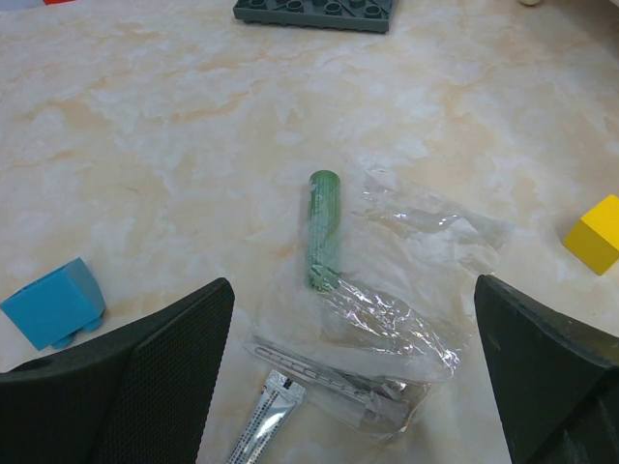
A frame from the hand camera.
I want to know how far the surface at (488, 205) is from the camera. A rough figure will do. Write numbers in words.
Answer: twenty-three centimetres
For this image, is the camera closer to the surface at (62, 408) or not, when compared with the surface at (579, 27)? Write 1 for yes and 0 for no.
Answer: 1
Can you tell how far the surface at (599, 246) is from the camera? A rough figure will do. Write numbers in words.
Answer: nineteen centimetres
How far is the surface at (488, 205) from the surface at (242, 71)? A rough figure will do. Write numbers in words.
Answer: twenty-one centimetres
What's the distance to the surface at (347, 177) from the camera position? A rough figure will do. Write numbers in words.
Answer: twenty-five centimetres
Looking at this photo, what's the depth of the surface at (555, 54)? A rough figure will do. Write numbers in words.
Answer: twenty-eight centimetres
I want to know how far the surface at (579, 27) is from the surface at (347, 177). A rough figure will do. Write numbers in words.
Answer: twenty-two centimetres
